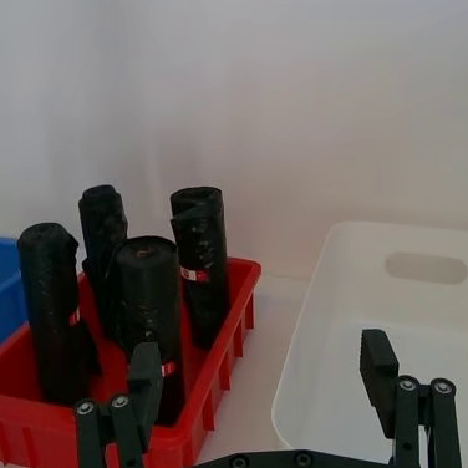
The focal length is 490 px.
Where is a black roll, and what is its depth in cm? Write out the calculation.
Pixel: (65, 346)
Edge pixels: (29, 319), (77, 310)
Span in pixels = √((77 - 29)² + (319 - 310)²) = 49 px
Real span ≈ 3.6 cm
Depth = focal length · real span / span in pixels = 490 · 3.6 / 49 = 36.0 cm
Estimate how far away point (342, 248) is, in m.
0.496
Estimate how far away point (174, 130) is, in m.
0.589
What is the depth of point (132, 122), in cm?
60.1
